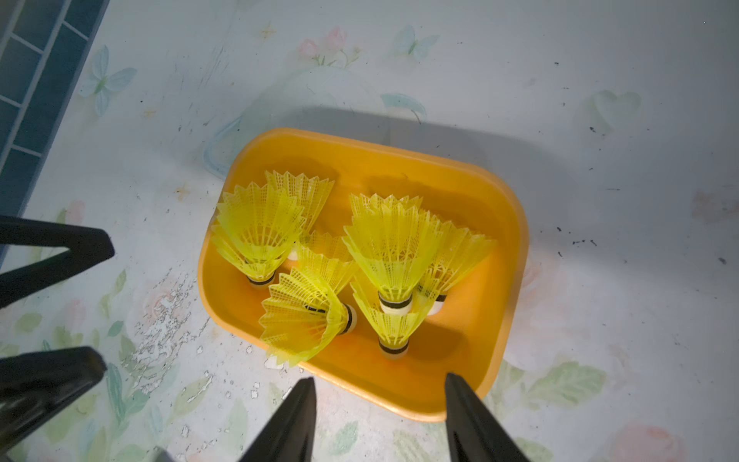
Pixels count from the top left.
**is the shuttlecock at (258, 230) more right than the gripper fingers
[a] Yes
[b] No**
b

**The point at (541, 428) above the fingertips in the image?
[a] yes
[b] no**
b

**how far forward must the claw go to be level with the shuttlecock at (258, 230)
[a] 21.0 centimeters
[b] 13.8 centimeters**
b

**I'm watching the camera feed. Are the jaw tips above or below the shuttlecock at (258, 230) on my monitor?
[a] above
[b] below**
b

